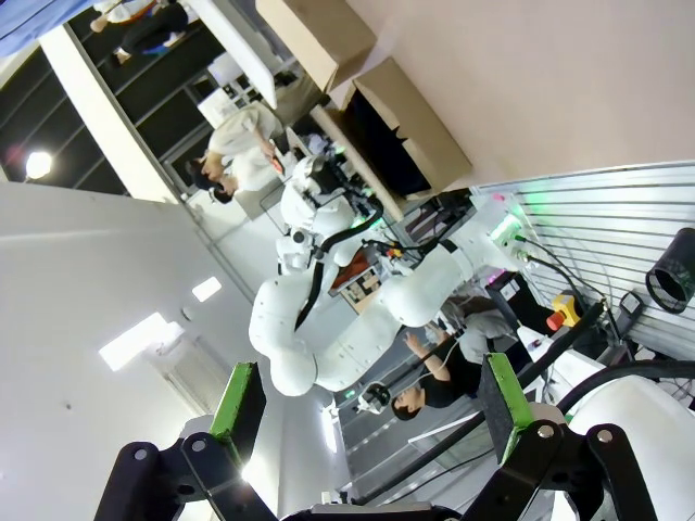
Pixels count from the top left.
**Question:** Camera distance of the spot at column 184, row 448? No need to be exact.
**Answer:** around 9 centimeters

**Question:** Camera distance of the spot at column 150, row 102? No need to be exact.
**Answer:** around 513 centimeters

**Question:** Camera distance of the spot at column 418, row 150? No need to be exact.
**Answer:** around 63 centimeters

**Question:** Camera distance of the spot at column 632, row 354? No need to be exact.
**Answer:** around 64 centimeters

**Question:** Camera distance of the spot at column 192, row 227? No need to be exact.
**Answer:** around 502 centimeters

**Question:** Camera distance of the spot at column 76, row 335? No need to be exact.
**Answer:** around 190 centimeters

